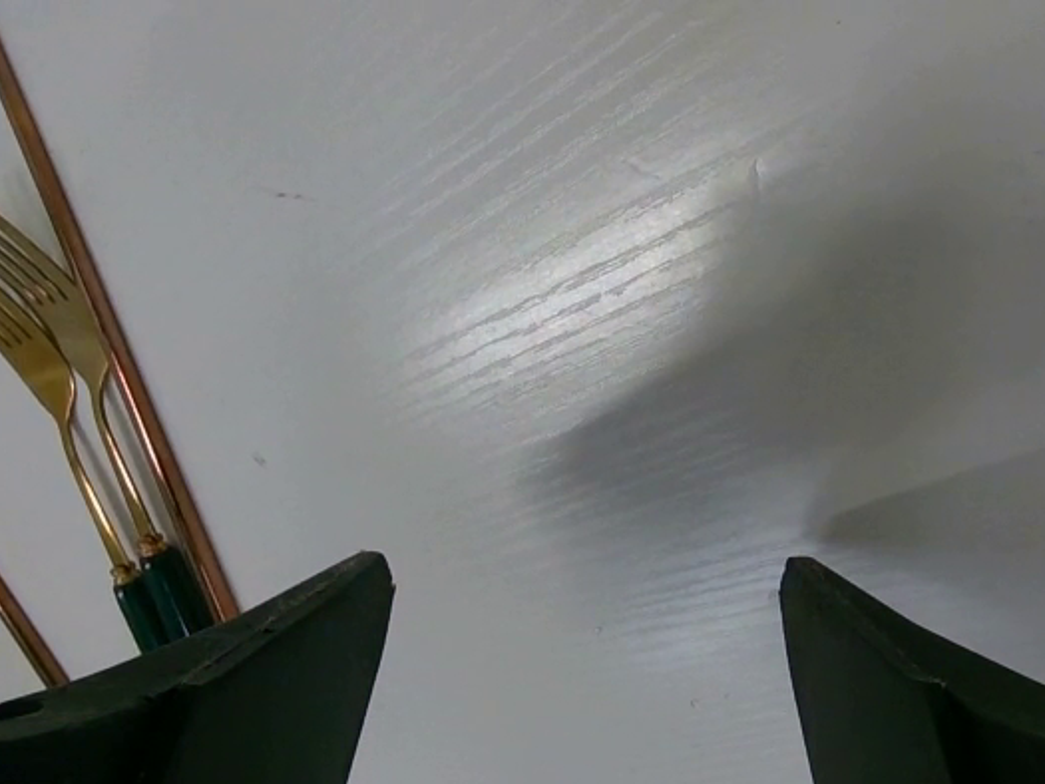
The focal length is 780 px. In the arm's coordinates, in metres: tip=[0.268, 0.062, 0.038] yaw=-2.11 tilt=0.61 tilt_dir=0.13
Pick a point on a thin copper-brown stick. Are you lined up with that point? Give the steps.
Thin copper-brown stick: pixel (150, 432)
Spot straight below the gripper: (631, 519)
Gap right in the image ≈ -0.144 m
Gap up in the image ≈ 0.000 m
Image right, in the arm's axes = (cos(yaw), sin(yaw)) = (cos(-2.11), sin(-2.11)) = (-0.513, -0.858)
Image up, in the arm's axes = (-sin(yaw), cos(yaw)) = (0.858, -0.513)
Move = gap right × image right + gap up × image up = -0.144 × (-0.513, -0.858) + 0.000 × (0.858, -0.513) = (0.074, 0.124) m
New position = tip + move = (0.268, 0.062) + (0.074, 0.124) = (0.342, 0.186) m
Length of the move = √(0.074² + 0.124²) = 0.144 m
Lined up (within 0.02 m)? 0.144 ≥ 0.02, so no
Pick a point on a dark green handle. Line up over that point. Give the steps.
Dark green handle: pixel (172, 582)
Spot straight below the gripper: (631, 519)
Gap right in the image ≈ -0.144 m
Gap up in the image ≈ -0.046 m
Image right, in the arm's axes = (cos(yaw), sin(yaw)) = (cos(-2.11), sin(-2.11)) = (-0.513, -0.858)
Image up, in the arm's axes = (-sin(yaw), cos(yaw)) = (0.858, -0.513)
Move = gap right × image right + gap up × image up = -0.144 × (-0.513, -0.858) + (-0.046) × (0.858, -0.513) = (0.034, 0.147) m
New position = tip + move = (0.268, 0.062) + (0.034, 0.147) = (0.302, 0.209) m
Length of the move = √(0.034² + 0.147²) = 0.151 m
Lined up to begin with (within 0.02 m)? 0.151 ≥ 0.02, so no
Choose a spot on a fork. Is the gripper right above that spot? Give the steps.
Fork: pixel (4, 249)
Spot straight below the gripper: (631, 519)
Gap right in the image ≈ -0.180 m
Gap up in the image ≈ 0.048 m
Image right, in the arm's axes = (cos(yaw), sin(yaw)) = (cos(-2.11), sin(-2.11)) = (-0.513, -0.858)
Image up, in the arm's axes = (-sin(yaw), cos(yaw)) = (0.858, -0.513)
Move = gap right × image right + gap up × image up = -0.180 × (-0.513, -0.858) + 0.048 × (0.858, -0.513) = (0.134, 0.130) m
New position = tip + move = (0.268, 0.062) + (0.134, 0.130) = (0.402, 0.192) m
Length of the move = √(0.134² + 0.130²) = 0.187 m
Lined up (within 0.02 m)? 0.187 ≥ 0.02, so no
